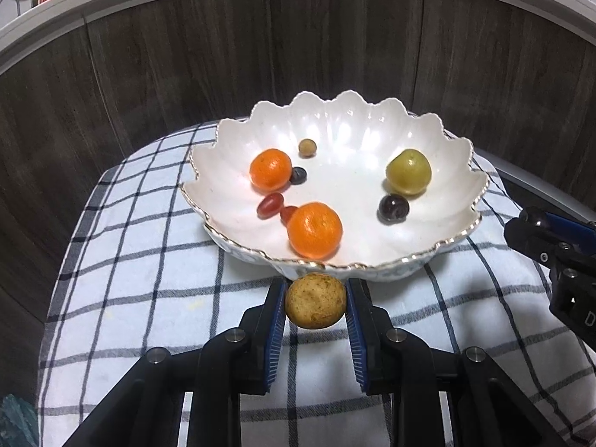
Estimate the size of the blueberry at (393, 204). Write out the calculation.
Physical span ≈ 2.6 cm
Opposite edges: (393, 194), (393, 222)
Span in the image = 222 - 194 = 28 px
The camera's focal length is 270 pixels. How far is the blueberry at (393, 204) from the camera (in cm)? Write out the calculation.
Distance from the camera = focal length · physical span / span in the image = 270 · 2.6 / 28 = 25.1 cm
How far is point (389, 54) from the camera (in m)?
0.444
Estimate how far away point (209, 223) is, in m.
0.173
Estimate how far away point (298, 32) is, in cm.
52.0
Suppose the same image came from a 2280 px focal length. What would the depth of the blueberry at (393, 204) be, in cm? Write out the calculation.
Distance from the camera = focal length · physical span / span in the image = 2280 · 2.6 / 28 = 211.7 cm
